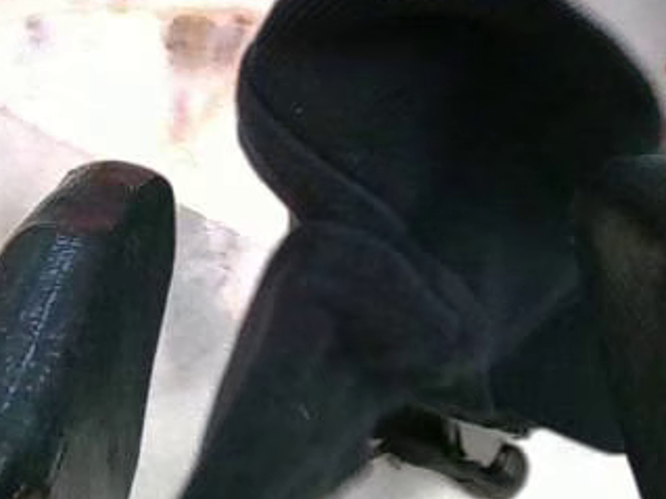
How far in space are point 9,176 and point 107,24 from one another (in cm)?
23.3

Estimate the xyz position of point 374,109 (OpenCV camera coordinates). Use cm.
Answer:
(0.7, -2.4, 14.5)

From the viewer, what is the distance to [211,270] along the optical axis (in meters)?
0.911

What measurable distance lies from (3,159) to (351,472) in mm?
825

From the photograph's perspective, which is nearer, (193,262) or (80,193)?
(80,193)

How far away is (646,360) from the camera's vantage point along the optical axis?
0.084 m

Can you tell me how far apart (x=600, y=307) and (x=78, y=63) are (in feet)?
3.132

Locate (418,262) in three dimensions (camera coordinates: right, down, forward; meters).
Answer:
(0.016, 0.002, 0.157)

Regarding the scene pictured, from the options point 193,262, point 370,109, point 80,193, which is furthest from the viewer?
point 193,262

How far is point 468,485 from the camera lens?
0.838 meters

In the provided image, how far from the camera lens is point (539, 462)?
0.871 meters

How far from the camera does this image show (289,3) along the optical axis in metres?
0.139

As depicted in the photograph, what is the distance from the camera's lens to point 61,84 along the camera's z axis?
948mm

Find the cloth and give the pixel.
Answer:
[433, 132]

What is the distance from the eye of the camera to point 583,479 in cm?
87.1

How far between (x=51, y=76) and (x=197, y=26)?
0.633 ft

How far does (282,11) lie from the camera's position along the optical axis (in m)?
0.141
